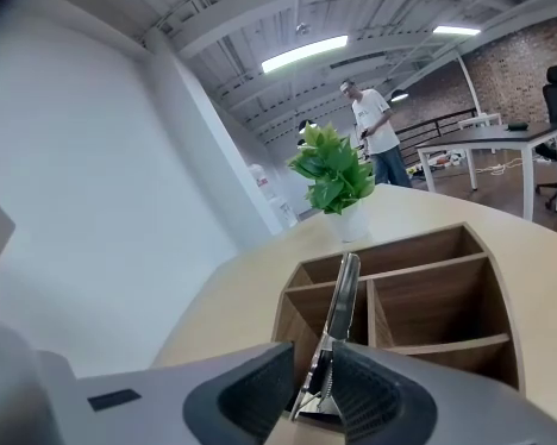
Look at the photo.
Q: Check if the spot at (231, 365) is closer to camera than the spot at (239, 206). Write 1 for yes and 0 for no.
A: 1
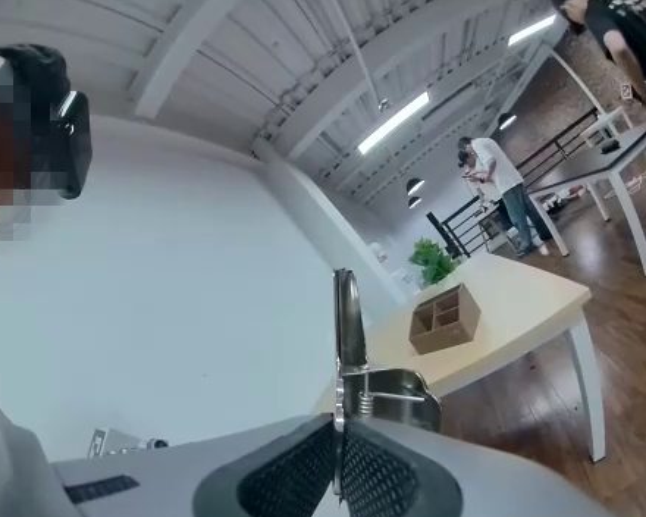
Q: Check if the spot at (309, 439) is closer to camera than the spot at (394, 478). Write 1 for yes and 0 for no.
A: 0
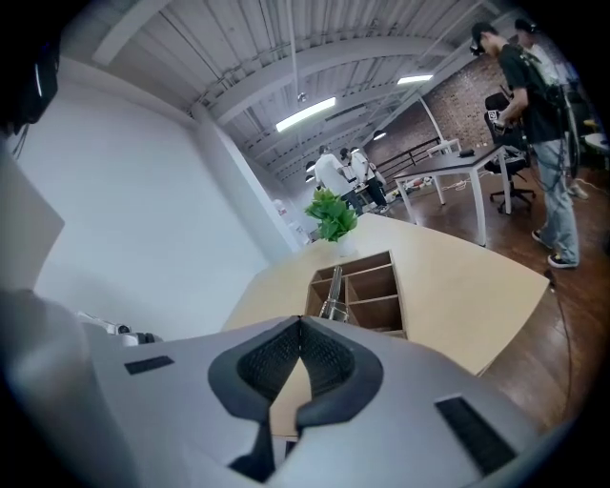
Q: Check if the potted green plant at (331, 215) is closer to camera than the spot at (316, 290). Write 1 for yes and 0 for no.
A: 0
